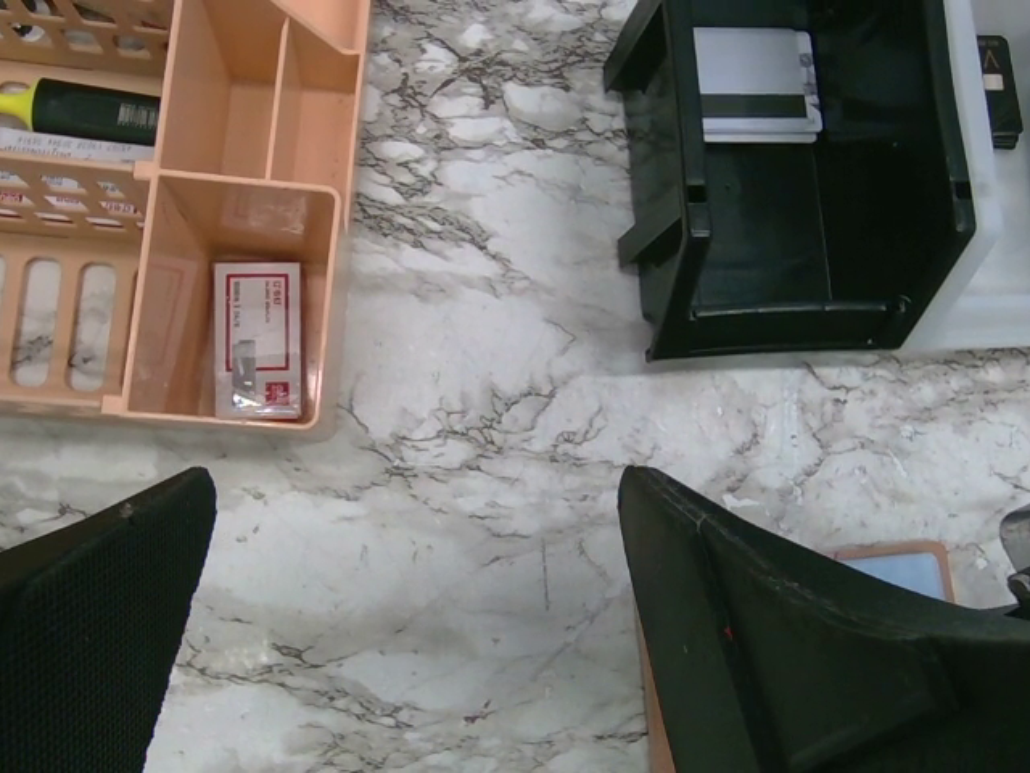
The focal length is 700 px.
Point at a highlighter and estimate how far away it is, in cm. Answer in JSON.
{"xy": [61, 108], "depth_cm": 30.0}
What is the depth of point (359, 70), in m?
0.293
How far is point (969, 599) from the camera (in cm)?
34.1
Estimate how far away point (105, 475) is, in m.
0.306
